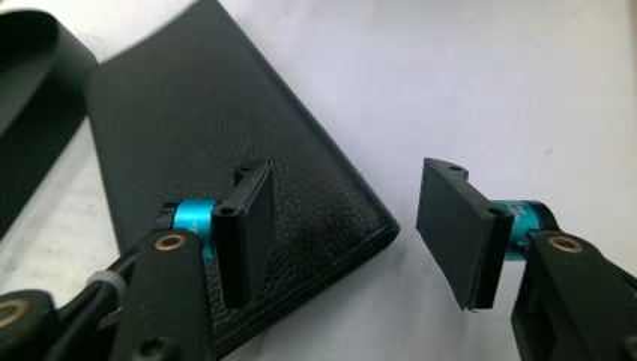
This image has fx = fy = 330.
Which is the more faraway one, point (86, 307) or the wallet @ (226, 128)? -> wallet @ (226, 128)
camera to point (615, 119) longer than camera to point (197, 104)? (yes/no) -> no
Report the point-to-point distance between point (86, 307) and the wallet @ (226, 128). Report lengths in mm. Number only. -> 94
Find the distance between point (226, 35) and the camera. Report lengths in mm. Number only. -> 178
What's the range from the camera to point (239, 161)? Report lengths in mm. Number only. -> 127
